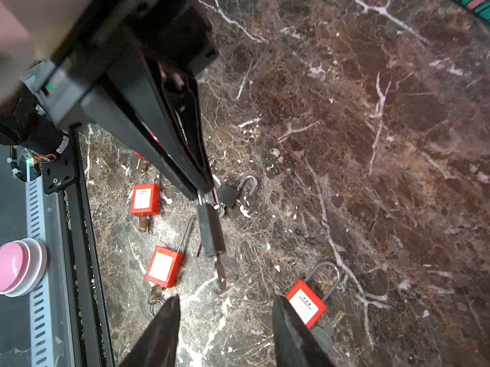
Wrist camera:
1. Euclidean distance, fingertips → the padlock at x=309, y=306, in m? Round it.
Looks like 0.19 m.
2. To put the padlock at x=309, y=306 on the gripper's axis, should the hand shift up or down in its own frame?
Move the gripper down.
